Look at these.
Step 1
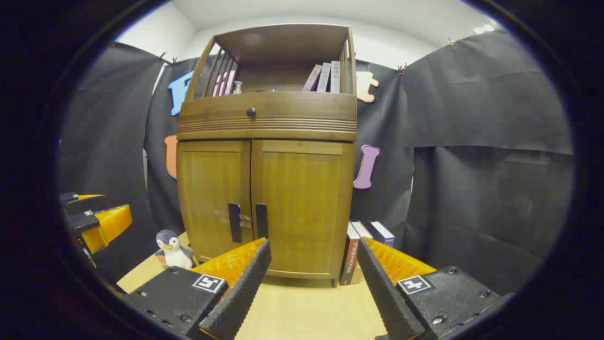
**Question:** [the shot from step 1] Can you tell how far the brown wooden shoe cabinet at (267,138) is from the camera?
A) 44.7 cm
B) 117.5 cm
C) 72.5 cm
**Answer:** A

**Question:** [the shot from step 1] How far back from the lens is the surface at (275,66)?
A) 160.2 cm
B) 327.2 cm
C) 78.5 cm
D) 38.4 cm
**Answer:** C

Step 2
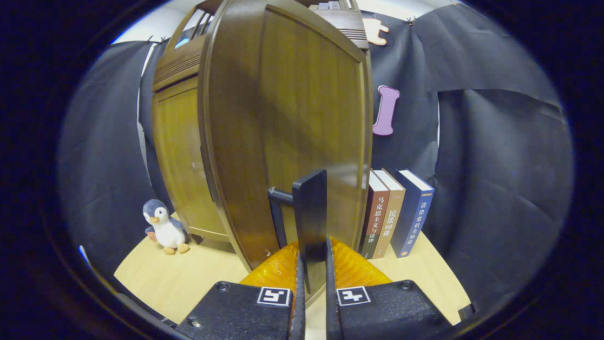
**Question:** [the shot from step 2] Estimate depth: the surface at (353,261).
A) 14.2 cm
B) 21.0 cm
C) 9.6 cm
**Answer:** C

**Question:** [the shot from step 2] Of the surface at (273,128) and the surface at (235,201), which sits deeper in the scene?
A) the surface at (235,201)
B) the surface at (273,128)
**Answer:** B

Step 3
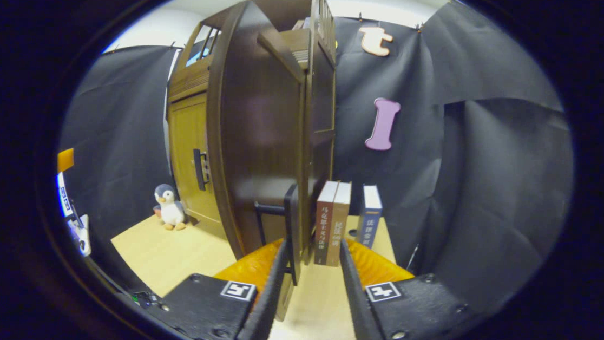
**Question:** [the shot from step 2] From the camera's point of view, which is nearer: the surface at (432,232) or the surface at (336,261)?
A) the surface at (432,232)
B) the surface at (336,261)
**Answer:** B

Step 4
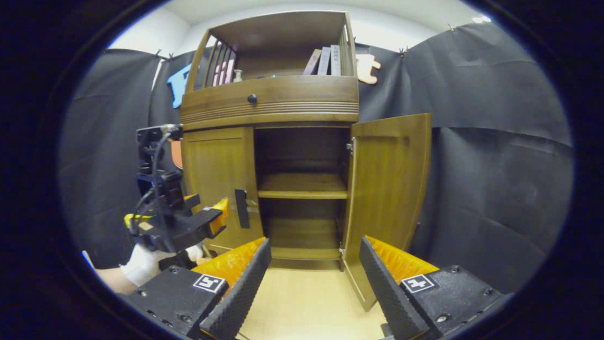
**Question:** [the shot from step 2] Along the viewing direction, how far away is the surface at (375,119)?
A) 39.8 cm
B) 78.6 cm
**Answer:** B

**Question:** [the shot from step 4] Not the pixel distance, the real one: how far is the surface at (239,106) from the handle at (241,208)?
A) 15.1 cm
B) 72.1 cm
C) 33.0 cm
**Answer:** C

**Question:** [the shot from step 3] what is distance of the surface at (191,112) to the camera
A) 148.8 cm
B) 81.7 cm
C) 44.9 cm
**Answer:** C

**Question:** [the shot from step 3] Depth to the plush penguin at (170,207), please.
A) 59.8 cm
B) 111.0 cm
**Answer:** A

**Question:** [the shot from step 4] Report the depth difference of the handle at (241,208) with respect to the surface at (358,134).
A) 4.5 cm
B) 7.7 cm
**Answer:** B

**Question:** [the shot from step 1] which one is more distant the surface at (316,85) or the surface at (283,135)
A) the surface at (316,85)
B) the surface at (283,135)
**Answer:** A

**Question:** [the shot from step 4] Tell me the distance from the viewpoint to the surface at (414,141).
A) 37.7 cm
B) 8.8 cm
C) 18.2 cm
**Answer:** C

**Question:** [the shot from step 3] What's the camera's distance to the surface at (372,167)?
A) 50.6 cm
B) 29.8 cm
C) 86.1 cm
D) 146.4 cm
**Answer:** C

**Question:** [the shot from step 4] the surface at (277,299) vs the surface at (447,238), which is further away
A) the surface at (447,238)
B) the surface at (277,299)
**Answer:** A

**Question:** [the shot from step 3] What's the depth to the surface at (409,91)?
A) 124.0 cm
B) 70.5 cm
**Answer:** B

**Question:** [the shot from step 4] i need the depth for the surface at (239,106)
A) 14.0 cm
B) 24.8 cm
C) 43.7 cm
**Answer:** C

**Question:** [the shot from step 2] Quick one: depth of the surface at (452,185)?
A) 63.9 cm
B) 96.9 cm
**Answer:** A

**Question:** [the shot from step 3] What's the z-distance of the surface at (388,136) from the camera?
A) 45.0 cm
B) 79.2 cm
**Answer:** B

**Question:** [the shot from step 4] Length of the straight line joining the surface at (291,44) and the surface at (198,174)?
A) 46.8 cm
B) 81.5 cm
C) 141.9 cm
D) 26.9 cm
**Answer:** B

